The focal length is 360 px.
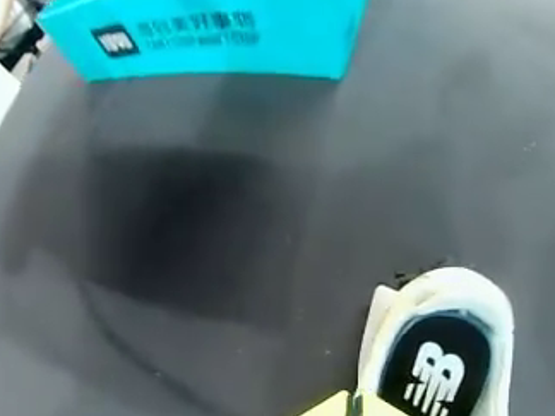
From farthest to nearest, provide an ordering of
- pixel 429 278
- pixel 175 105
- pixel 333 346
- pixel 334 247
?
1. pixel 175 105
2. pixel 334 247
3. pixel 333 346
4. pixel 429 278

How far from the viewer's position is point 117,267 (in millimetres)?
330

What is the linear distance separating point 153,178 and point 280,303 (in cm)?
18.4

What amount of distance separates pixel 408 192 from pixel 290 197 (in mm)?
102

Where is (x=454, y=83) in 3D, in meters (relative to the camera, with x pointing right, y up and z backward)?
(0.176, 0.138, -0.329)

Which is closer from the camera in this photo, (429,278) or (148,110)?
(429,278)

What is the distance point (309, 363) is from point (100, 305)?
0.701ft

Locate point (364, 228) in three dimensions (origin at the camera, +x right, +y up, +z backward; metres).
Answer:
(0.071, -0.017, -0.291)

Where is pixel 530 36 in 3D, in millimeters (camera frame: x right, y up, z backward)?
(300, 237, -340)

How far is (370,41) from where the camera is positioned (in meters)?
0.370

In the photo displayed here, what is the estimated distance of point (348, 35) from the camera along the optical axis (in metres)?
0.326

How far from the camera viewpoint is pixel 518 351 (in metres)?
0.225

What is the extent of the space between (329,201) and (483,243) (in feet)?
0.449

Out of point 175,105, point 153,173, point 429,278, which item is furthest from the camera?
point 175,105

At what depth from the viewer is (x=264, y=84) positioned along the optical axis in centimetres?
37.1

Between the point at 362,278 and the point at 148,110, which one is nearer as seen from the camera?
the point at 362,278

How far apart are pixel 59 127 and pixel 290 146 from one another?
13.58 inches

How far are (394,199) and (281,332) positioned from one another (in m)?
0.146

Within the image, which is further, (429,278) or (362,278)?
(362,278)

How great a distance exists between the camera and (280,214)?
31.1 cm

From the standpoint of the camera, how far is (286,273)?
291mm

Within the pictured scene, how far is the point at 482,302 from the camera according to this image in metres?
0.153

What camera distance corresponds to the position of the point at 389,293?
244mm
